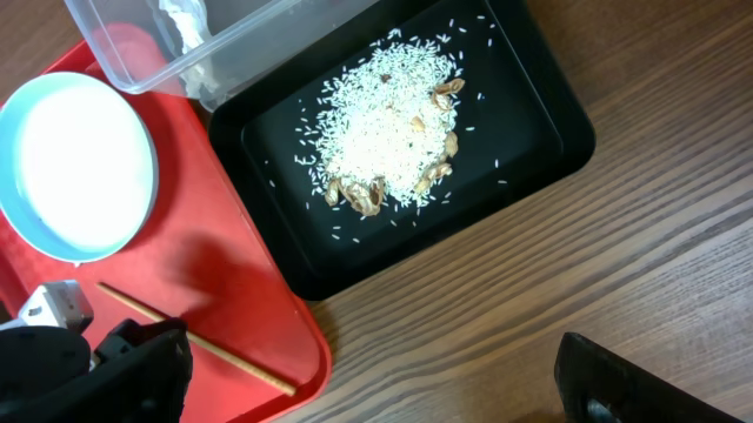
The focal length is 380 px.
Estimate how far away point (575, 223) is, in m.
0.32
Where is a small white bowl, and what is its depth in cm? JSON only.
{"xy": [77, 146], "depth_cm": 38.4}
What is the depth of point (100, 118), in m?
0.38
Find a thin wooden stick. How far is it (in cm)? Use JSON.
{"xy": [286, 388], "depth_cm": 37.5}
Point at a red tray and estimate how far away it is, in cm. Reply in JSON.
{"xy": [194, 268], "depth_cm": 38.0}
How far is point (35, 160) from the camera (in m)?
0.39
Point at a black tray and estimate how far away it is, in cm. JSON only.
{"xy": [534, 131], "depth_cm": 31.8}
